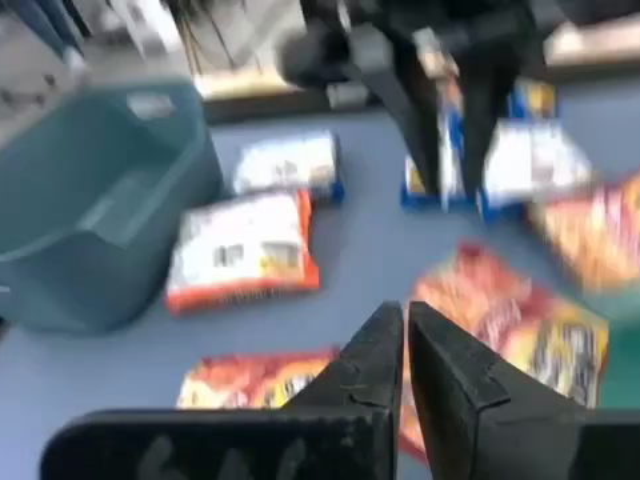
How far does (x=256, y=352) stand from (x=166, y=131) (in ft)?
1.047

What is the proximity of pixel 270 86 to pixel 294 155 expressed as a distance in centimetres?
24.7

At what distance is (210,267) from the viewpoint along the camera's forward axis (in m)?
0.385

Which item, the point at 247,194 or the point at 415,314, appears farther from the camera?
the point at 247,194

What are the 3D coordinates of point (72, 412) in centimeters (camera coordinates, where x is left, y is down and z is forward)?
(19.2, 13.5, 35.5)

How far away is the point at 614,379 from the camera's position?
10.29 inches

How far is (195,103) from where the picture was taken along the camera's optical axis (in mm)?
481

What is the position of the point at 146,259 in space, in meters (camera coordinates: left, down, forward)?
(0.153, 0.017, 0.400)

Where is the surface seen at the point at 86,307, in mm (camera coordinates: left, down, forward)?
(191, 55, 374)

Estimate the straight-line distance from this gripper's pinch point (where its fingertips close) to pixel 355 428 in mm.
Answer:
76

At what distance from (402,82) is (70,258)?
0.896 ft

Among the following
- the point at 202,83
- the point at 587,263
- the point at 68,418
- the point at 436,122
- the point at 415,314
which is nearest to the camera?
the point at 415,314

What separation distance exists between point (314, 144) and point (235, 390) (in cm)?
30.2

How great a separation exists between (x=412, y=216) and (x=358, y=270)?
8.2cm

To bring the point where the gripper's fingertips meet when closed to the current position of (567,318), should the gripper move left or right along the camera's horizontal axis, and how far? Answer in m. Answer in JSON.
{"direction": "right", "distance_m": 0.116}

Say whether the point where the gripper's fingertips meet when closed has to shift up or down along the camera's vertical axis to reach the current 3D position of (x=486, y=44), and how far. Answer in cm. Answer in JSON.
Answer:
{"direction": "up", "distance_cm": 10.7}

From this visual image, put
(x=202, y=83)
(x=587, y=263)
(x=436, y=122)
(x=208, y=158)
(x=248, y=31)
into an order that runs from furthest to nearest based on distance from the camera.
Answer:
(x=248, y=31) > (x=202, y=83) > (x=208, y=158) > (x=587, y=263) > (x=436, y=122)

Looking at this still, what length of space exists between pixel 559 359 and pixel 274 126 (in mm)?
501

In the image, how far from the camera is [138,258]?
0.390 m

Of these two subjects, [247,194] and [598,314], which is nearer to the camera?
[598,314]

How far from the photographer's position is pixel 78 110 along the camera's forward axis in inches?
20.68

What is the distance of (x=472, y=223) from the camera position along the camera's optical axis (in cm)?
39.4

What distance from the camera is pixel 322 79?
26.0 centimetres

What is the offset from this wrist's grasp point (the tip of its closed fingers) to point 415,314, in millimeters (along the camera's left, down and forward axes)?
(0, -4, -13)

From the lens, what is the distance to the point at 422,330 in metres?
0.085

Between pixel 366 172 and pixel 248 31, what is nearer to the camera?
pixel 366 172

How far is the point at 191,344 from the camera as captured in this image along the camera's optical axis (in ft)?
1.226
